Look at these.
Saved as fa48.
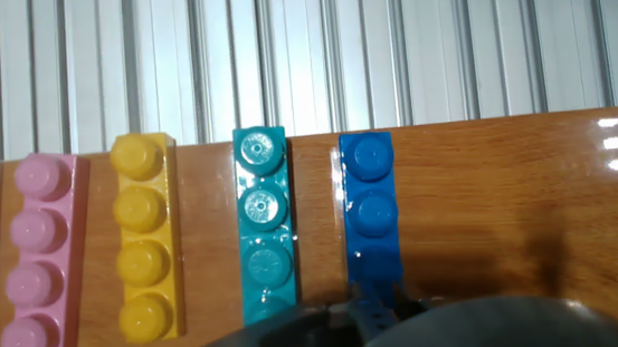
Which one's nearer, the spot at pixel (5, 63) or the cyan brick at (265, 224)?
cyan brick at (265, 224)

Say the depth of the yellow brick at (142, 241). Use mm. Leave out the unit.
293

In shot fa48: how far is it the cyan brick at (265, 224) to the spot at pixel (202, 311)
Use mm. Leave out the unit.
89

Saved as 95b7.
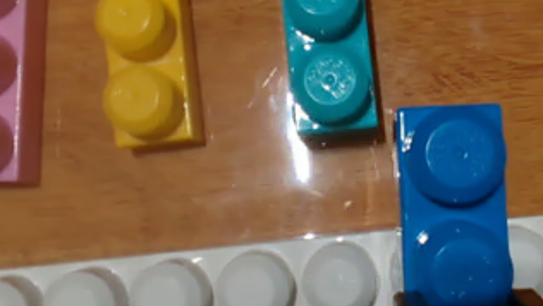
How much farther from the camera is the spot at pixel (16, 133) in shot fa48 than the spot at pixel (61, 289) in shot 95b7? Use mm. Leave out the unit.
45

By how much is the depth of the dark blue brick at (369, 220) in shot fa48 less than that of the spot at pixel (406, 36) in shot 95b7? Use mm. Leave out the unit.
43

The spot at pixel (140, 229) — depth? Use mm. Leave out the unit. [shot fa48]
294

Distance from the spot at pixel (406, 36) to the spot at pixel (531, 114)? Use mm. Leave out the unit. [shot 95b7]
61

